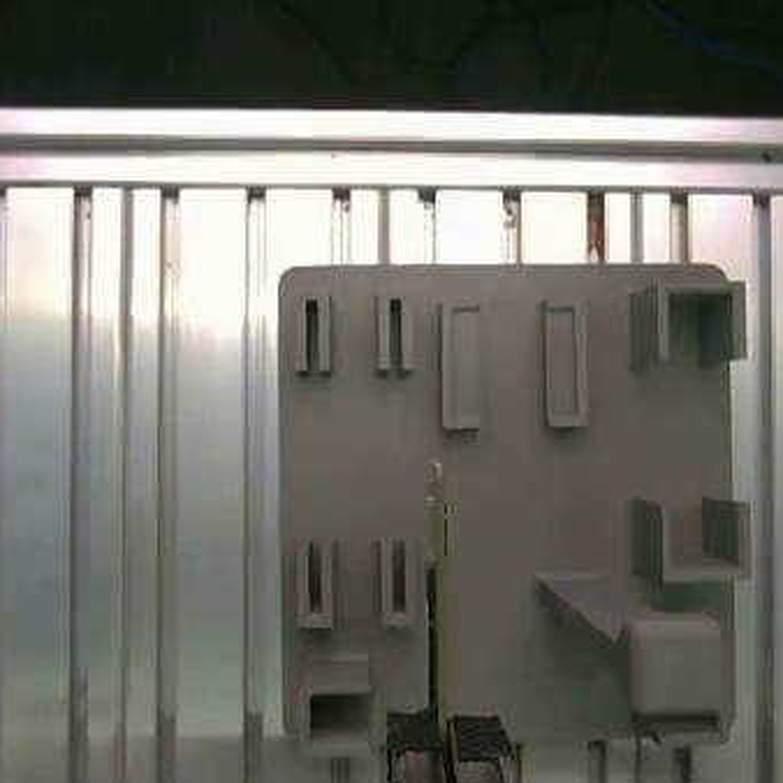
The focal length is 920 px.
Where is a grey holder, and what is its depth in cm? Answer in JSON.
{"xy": [564, 390], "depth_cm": 41.2}
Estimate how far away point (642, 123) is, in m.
0.432
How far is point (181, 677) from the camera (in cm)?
42.0
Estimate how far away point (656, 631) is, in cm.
28.2
